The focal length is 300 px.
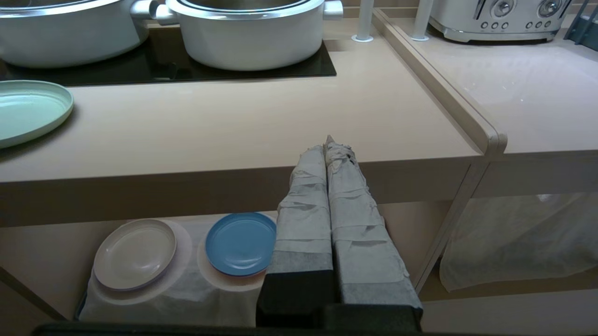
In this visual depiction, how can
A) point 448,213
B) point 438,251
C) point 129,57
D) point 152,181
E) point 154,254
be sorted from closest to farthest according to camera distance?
point 152,181 → point 448,213 → point 438,251 → point 129,57 → point 154,254

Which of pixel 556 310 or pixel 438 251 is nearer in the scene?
pixel 438 251

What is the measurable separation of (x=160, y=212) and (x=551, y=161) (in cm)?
57.1

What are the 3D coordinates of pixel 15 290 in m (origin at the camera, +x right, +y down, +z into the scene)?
(-0.544, 0.231, 0.571)

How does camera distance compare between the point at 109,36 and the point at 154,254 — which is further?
the point at 154,254

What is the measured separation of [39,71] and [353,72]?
25.98 inches

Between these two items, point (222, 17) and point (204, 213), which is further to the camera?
point (222, 17)

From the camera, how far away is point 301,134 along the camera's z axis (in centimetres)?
44.7

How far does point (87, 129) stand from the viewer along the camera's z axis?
18.13 inches

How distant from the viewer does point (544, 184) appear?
0.467 metres

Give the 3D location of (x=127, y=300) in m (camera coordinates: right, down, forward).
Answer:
(-0.393, 0.298, 0.678)

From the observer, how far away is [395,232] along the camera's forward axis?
765mm

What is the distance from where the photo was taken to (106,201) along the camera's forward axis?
407 millimetres

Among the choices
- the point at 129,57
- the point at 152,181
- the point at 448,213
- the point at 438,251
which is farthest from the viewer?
the point at 129,57

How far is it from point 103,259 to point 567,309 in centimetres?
125.3

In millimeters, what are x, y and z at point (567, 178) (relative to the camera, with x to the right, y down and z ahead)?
(413, 13, 459)

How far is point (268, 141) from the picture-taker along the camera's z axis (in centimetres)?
43.5

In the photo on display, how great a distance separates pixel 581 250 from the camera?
0.773 metres

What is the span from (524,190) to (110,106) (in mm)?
700

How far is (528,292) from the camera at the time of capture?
0.759 metres

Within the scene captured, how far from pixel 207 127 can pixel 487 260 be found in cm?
77.2

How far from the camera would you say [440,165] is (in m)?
0.417

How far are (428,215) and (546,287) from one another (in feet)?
1.596
